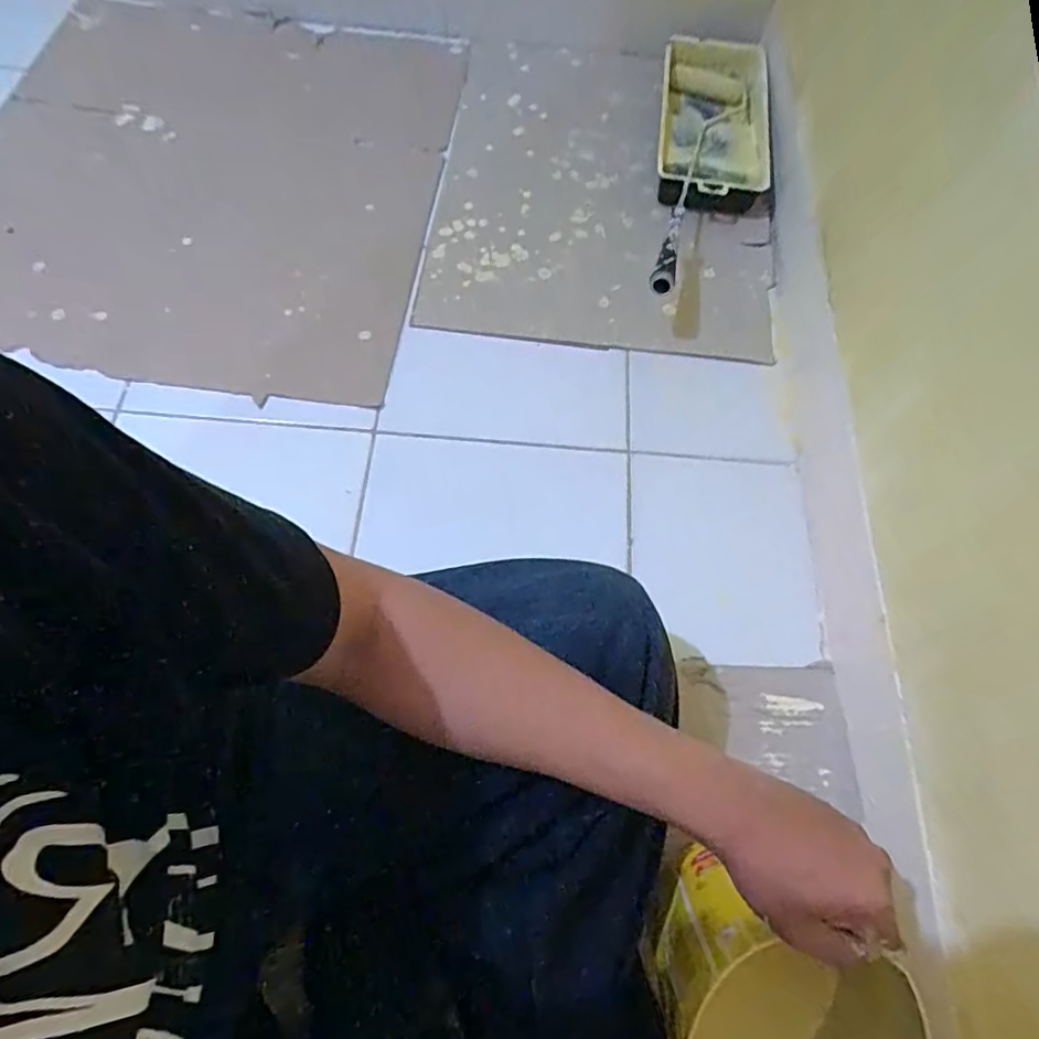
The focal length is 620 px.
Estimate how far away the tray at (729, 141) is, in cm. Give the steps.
Opposite edges: (723, 40), (711, 211)
Real size: about 24.6 cm
Size in pixels = sqrt((723 - 711)^2 + (211 - 40)^2) = 171 px
Distance = focal length * real size / size in pixels = 620 * 24.6 / 171 = 89.2 cm
